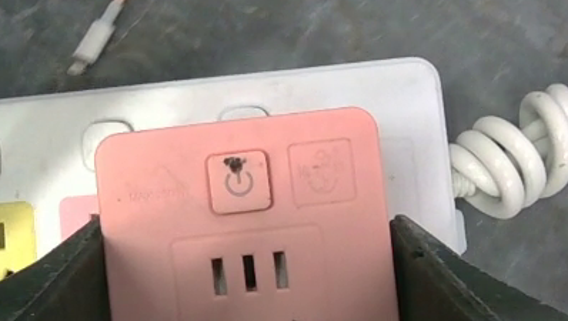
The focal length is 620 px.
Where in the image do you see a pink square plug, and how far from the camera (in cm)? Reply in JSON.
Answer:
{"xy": [249, 256], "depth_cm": 12.5}

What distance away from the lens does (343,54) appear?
22.2cm

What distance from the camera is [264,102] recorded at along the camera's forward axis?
0.610 feet

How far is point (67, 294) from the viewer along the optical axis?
0.101 metres

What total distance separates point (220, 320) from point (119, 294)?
0.021 metres

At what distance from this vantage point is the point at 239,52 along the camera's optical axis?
0.221m

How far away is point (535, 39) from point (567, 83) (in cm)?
1.9

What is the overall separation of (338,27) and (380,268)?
4.71 inches

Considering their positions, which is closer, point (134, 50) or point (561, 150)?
point (561, 150)

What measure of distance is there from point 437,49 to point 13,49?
153mm

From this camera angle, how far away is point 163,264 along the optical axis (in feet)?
0.408

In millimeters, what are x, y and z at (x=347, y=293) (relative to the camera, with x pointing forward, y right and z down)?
(125, 13, 27)

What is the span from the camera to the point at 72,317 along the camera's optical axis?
0.338ft

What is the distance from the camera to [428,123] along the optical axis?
0.183 metres

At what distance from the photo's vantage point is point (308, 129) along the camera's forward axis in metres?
0.128

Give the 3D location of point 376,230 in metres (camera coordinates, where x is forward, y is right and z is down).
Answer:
(0.126, 0.019, 0.014)

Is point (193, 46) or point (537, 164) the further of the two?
point (193, 46)

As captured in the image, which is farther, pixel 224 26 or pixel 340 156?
pixel 224 26
